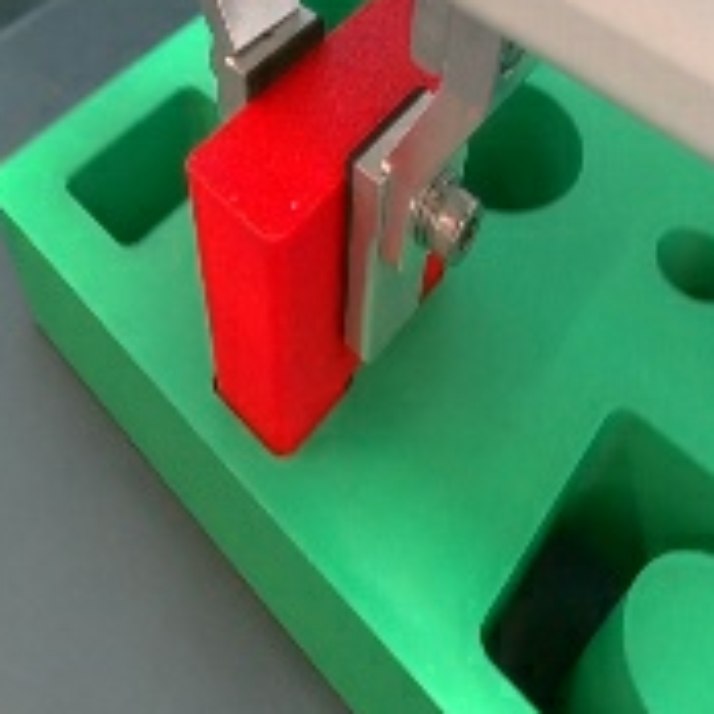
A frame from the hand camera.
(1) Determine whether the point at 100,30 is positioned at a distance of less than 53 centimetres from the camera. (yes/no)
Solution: Yes.
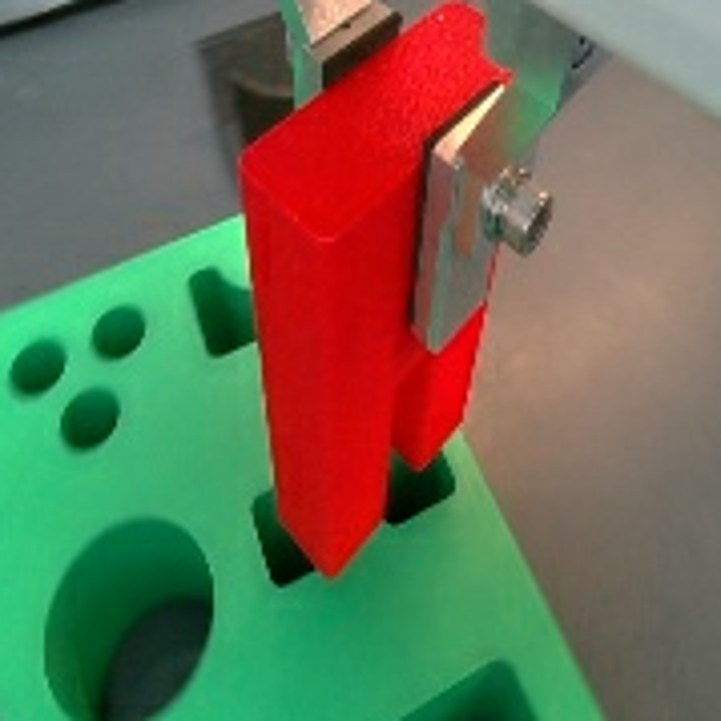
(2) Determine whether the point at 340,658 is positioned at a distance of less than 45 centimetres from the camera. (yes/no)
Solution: Yes.
